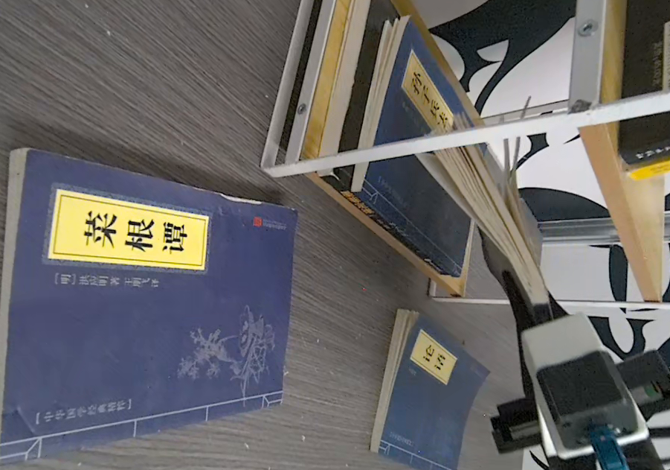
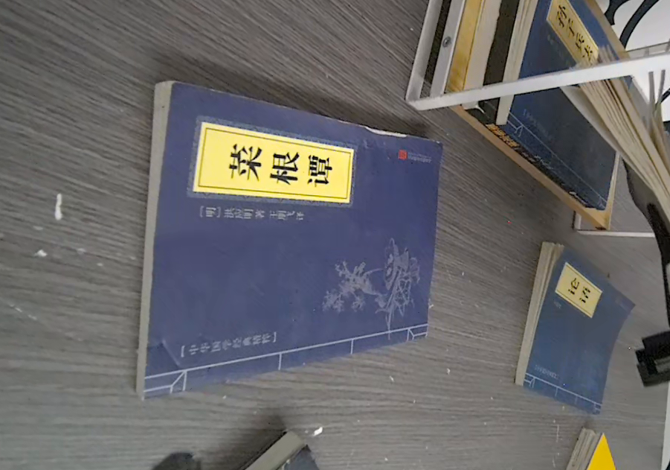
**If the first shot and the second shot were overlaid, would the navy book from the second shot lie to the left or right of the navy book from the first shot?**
right

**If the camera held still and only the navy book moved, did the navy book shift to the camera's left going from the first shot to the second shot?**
no

